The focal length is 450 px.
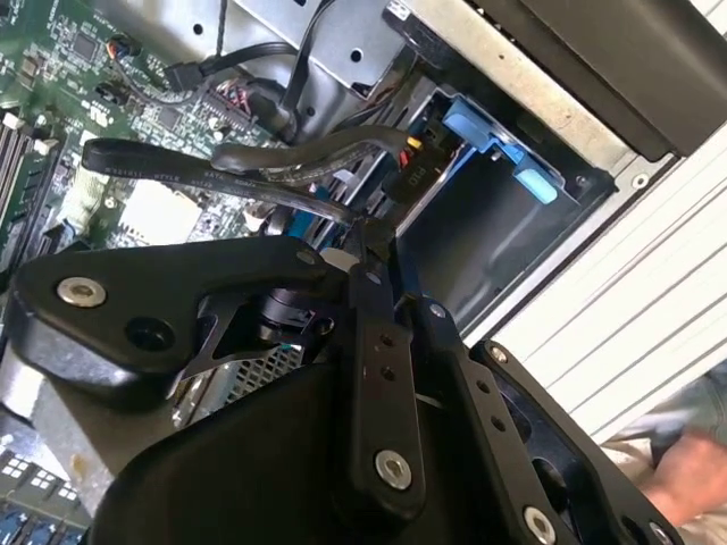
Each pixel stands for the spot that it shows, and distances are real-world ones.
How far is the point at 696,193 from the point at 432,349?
1.024 feet

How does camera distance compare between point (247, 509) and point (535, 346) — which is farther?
point (535, 346)

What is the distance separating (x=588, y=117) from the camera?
135mm

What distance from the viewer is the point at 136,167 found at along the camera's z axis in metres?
0.136

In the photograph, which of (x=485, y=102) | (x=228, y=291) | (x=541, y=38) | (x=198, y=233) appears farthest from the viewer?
(x=198, y=233)

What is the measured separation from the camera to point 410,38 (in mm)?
153

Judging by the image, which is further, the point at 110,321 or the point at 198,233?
the point at 198,233

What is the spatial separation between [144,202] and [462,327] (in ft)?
0.759

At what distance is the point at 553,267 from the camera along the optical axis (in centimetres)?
16.2

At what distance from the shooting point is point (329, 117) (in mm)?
294

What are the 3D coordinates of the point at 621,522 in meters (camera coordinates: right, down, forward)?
(0.045, 0.043, 0.077)

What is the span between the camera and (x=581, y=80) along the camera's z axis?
5.13 inches

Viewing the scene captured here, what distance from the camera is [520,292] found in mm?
168

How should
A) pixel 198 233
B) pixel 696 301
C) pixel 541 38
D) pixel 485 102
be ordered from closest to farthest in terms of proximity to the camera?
pixel 541 38 < pixel 485 102 < pixel 198 233 < pixel 696 301

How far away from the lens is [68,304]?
66mm

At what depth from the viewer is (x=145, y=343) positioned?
0.227 ft

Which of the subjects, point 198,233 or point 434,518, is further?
point 198,233

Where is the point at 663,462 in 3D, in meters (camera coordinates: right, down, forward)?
(0.402, 0.255, 0.593)

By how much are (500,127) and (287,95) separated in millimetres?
103

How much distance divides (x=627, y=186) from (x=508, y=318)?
0.201 ft

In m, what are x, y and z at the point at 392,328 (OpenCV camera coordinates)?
(0.007, 0.012, 0.097)

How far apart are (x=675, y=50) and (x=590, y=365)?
0.321 m

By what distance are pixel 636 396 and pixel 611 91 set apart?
1.210 feet
